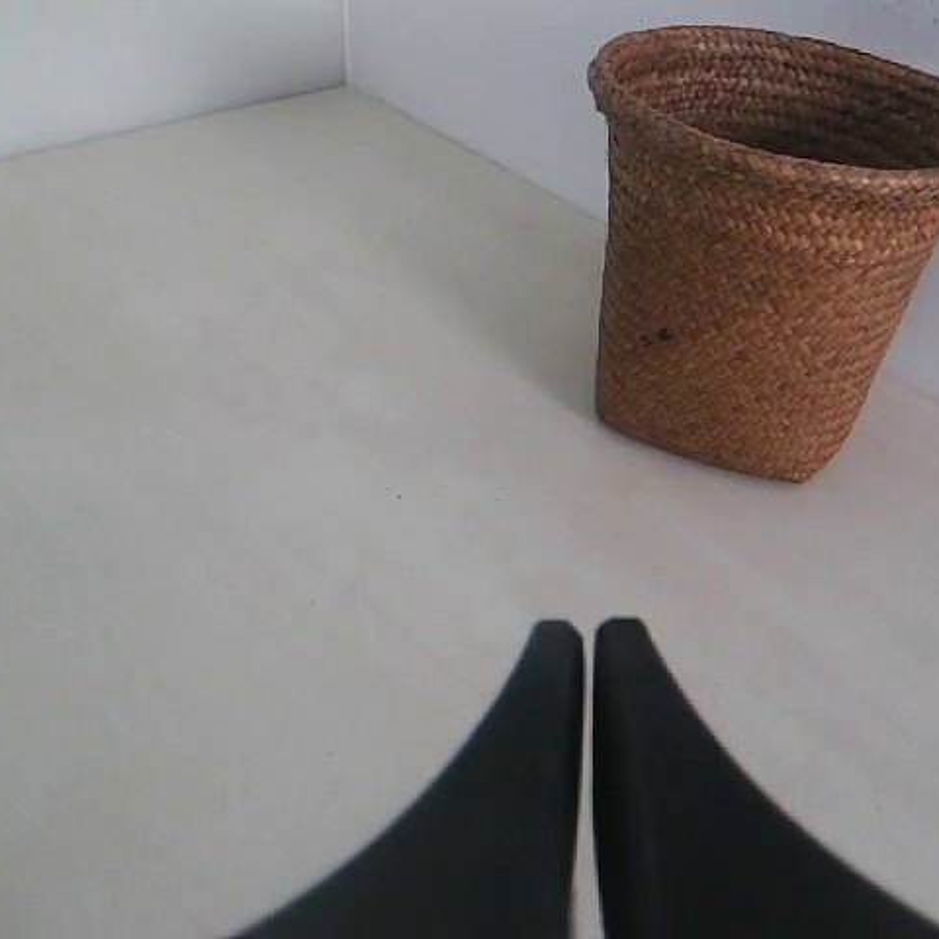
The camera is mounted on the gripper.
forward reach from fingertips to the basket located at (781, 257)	43.6 centimetres
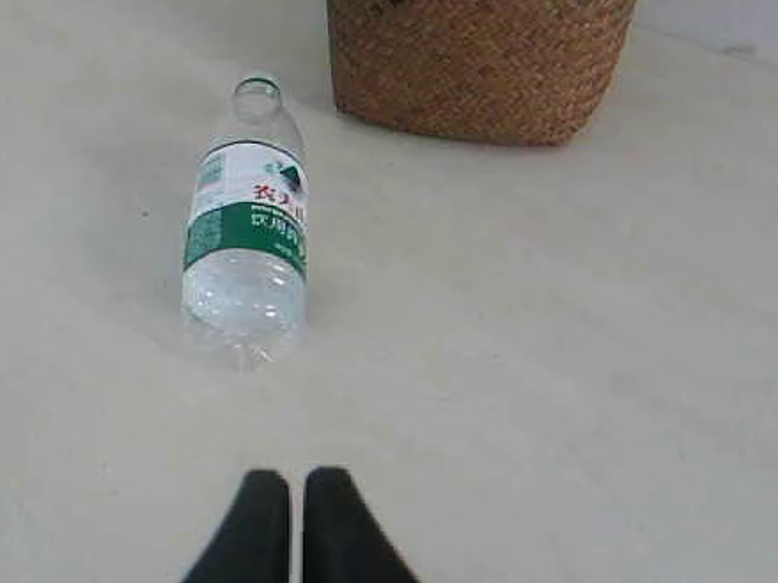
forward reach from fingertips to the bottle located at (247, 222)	30.2 centimetres
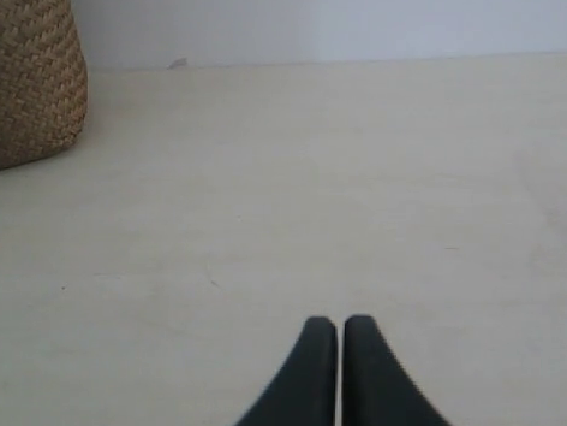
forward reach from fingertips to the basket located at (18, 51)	37.2 centimetres
